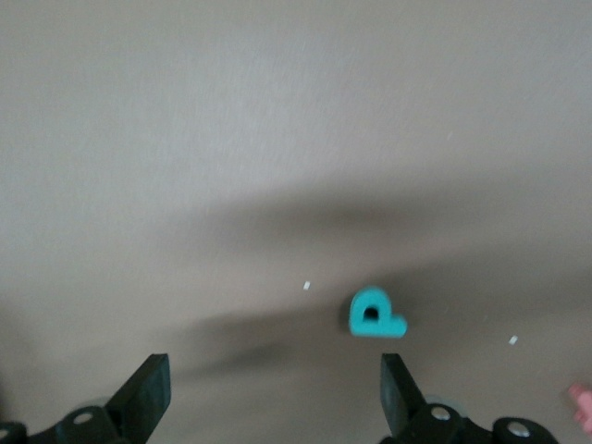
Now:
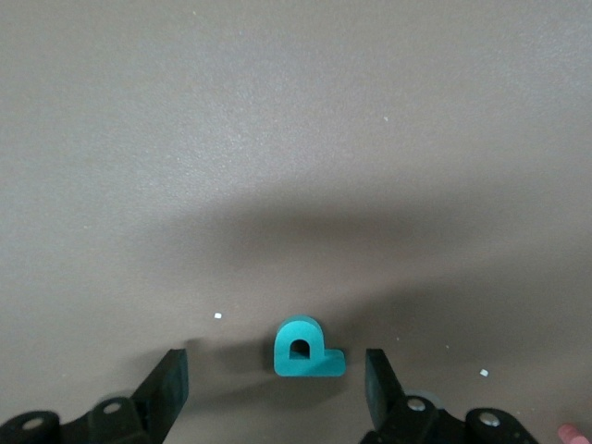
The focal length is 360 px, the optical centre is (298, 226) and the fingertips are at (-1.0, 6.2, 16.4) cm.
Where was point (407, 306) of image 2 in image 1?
[450, 282]
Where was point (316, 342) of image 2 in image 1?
[384, 308]
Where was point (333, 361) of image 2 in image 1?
[397, 324]
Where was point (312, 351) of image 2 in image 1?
[381, 316]
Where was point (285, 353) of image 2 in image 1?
[359, 317]
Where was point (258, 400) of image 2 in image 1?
[333, 354]
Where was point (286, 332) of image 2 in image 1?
[360, 299]
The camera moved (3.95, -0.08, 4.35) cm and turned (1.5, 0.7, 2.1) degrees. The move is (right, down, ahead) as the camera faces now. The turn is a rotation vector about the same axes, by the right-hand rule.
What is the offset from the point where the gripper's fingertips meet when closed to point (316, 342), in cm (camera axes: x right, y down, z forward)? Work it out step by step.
Same point in image 1: (384, 308)
Lens distortion: small
Corrected for the turn = (384, 308) rotated by (-1.5, -0.7, -2.1) degrees = (383, 315)
Disparity in x = 383 - 316 = 67 px
Pixels from centre = 383 - 298 = 85 px
Depth = (focal length · move right - pixels from centre · move ahead) / disparity = (360 · 3.95 - 85 · 4.35) / 67 = (1422 - 369.75) / 67 = 1052.25 / 67 = 15.7 cm
Right of the camera = (x - centre x) · depth / focal length = (316 - 298) · 15.7 / 360 = 0.8 cm
Down from the camera = (y - centre y) · depth / focal length = (342 - 226) · 15.7 / 360 = 5.1 cm
Offset = (right, down, depth) - fingertips = (0.8, 5.1, 15.7) - (-1.0, 6.2, 16.4) = (1.8, -1.1, -0.7) cm
Between the fingers? maybe
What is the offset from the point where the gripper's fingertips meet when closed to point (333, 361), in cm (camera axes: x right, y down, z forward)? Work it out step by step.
Same point in image 1: (397, 324)
Lens distortion: small
Corrected for the turn = (397, 324) rotated by (-1.5, -0.7, -2.1) degrees = (397, 330)
Disparity in x = 397 - 333 = 64 px
Pixels from centre = 397 - 298 = 99 px
Depth = (focal length · move right - pixels from centre · move ahead) / disparity = (360 · 3.95 - 99 · 4.35) / 64 = (1422 - 430.65) / 64 = 991.35 / 64 = 15.5 cm
Right of the camera = (x - centre x) · depth / focal length = (333 - 298) · 15.5 / 360 = 1.5 cm
Down from the camera = (y - centre y) · depth / focal length = (361 - 226) · 15.5 / 360 = 5.8 cm
Offset = (right, down, depth) - fingertips = (1.5, 5.8, 15.5) - (-1.0, 6.2, 16.4) = (2.5, -0.4, -0.9) cm
Between the fingers? maybe
